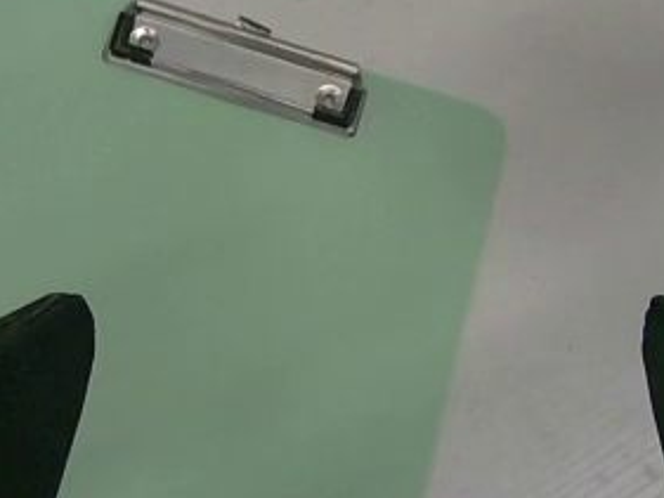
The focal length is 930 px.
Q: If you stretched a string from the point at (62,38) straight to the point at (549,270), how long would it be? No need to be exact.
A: 21 centimetres
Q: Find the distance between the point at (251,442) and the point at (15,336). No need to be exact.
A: 21 centimetres
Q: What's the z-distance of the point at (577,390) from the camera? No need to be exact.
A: 35 centimetres
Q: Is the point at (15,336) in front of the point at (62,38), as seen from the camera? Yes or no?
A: yes
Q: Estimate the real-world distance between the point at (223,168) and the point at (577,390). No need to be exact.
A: 16 centimetres
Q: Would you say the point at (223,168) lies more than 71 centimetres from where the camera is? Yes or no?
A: no
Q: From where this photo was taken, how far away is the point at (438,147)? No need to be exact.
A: 36 centimetres
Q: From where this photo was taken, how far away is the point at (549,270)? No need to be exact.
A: 36 centimetres
